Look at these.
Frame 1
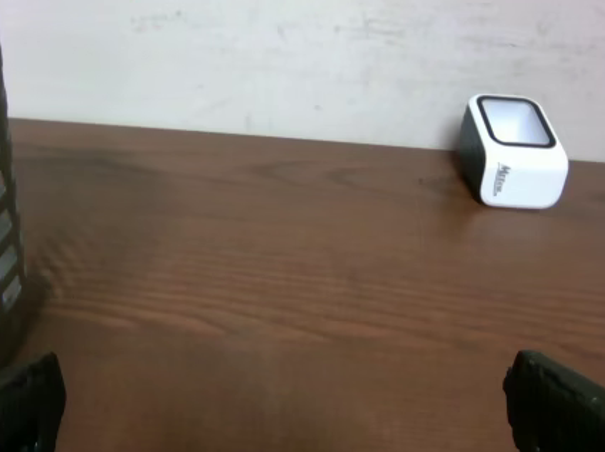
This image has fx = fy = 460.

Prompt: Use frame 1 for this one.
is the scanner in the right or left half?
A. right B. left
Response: A.

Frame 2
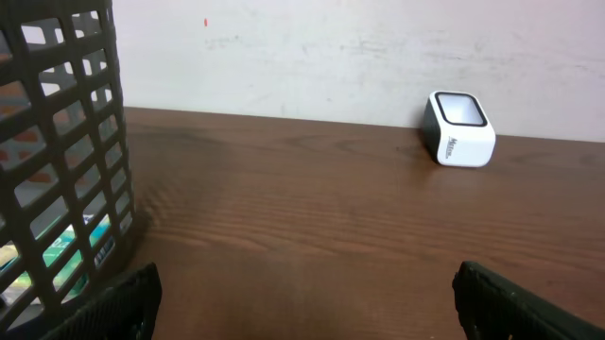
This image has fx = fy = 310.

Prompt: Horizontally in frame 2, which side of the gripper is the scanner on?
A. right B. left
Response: A.

